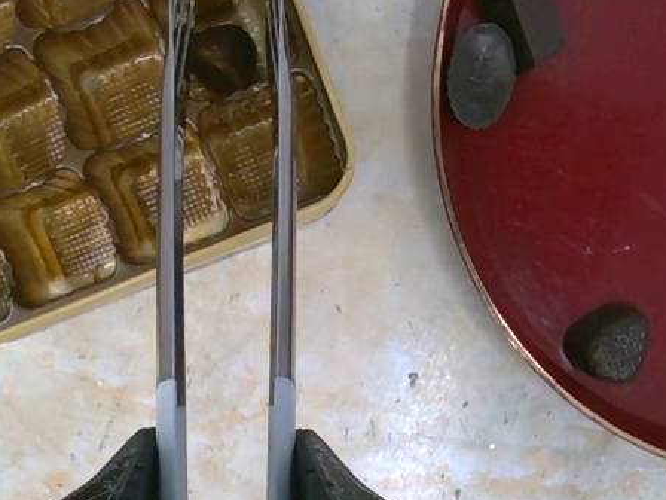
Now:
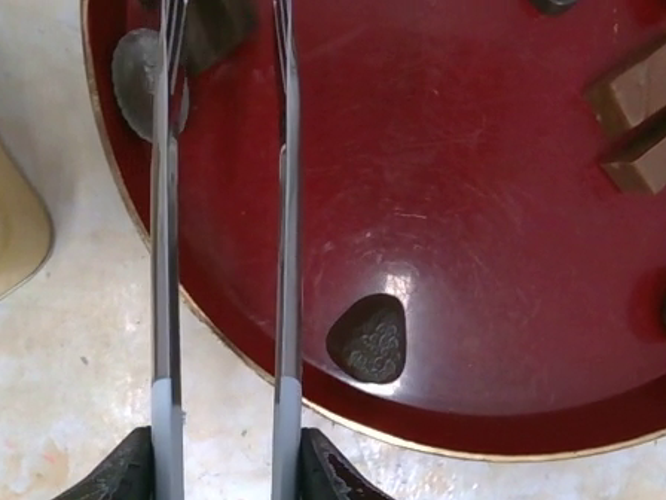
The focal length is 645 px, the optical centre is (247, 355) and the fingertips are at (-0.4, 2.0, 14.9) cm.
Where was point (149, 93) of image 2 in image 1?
[479, 80]
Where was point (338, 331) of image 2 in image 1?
[583, 326]
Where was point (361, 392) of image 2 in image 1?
[596, 384]
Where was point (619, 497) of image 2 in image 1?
out of view
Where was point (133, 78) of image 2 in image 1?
[468, 65]
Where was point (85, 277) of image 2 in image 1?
[359, 234]
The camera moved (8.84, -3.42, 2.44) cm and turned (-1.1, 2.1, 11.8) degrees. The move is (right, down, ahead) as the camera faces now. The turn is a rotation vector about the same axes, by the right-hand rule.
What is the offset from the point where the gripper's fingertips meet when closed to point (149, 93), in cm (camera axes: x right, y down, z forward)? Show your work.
Same point in image 1: (479, 80)
Lens distortion: small
With the camera's turn undone = (479, 80) rotated by (1.1, -2.1, -11.8) degrees = (393, 29)
Parallax in x = 393 - 149 = 244 px
Pixels from centre = 393 - 247 = 146 px
Depth = (focal length * move right - pixels from centre * move ahead) / parallax = (645 * 8.84 - 146 * 2.44) / 244 = (5701.8 - 356.24) / 244 = 5345.56 / 244 = 21.9 cm
Right of the camera = (x - centre x) * depth / focal length = (149 - 247) * 21.9 / 645 = -3.3 cm
Down from the camera = (y - centre y) * depth / focal length = (93 - 355) * 21.9 / 645 = -8.9 cm
From the fingertips = (right, down, depth) - fingertips = (-3.3, -8.9, 21.9) - (-0.4, 2.0, 14.9) = (-2.9, -10.9, 7.0) cm
Between the fingers? no
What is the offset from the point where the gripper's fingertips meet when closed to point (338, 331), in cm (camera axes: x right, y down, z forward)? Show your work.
Same point in image 1: (583, 326)
Lens distortion: small
With the camera's turn undone = (583, 326) rotated by (1.1, -2.1, -11.8) degrees = (540, 250)
Parallax in x = 540 - 338 = 202 px
Pixels from centre = 540 - 247 = 293 px
Depth = (focal length * move right - pixels from centre * move ahead) / parallax = (645 * 8.84 - 293 * 2.44) / 202 = (5701.8 - 714.92) / 202 = 4986.88 / 202 = 24.7 cm
Right of the camera = (x - centre x) * depth / focal length = (338 - 247) * 24.7 / 645 = 3.5 cm
Down from the camera = (y - centre y) * depth / focal length = (331 - 355) * 24.7 / 645 = -0.9 cm
From the fingertips = (right, down, depth) - fingertips = (3.5, -0.9, 24.7) - (-0.4, 2.0, 14.9) = (3.9, -2.9, 9.8) cm
Between the fingers? no
